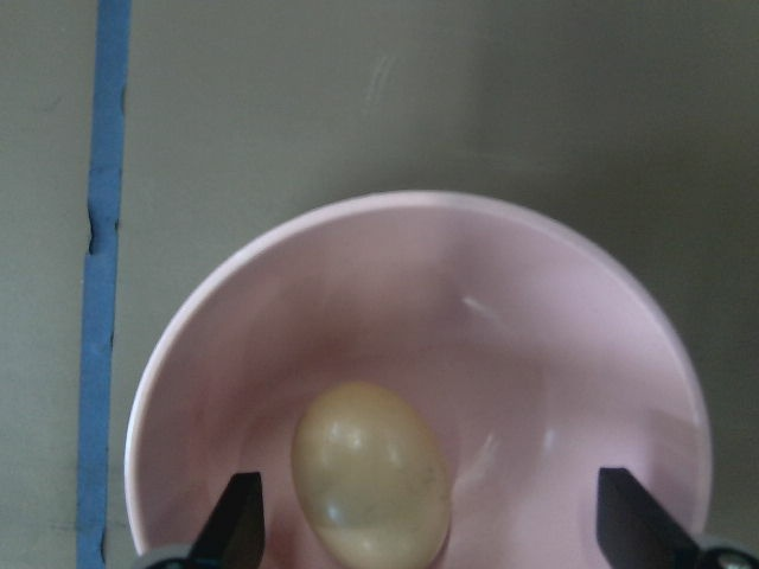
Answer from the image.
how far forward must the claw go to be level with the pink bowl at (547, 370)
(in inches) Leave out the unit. 0.4
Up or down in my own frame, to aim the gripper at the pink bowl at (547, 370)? up
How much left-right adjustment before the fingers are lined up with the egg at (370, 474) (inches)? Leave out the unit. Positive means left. +0.6
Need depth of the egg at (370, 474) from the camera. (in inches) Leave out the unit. 6.0
